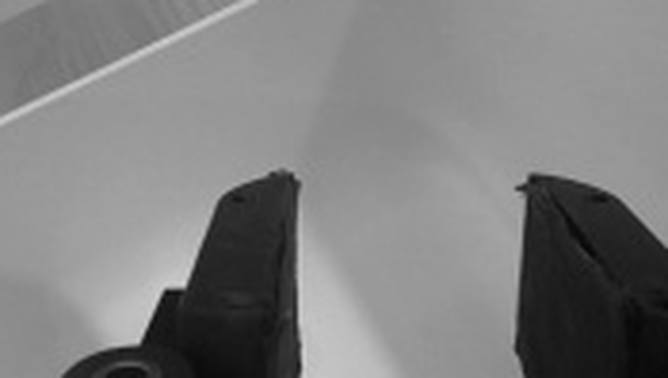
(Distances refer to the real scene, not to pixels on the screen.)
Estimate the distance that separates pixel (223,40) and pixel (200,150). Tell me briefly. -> approx 0.038 m
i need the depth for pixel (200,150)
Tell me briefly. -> It's roughly 0.210 m from the lens.
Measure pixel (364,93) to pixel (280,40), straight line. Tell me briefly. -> Around 0.040 m, point to point.
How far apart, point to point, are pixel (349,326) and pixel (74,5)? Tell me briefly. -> Around 0.151 m, point to point.
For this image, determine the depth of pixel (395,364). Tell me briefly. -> About 0.225 m.
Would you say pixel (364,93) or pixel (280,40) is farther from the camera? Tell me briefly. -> The farther one is pixel (364,93).
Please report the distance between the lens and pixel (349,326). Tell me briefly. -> Close to 0.231 m.
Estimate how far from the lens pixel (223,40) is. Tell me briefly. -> 0.181 m from the camera.
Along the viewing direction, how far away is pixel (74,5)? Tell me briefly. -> Close to 0.290 m.
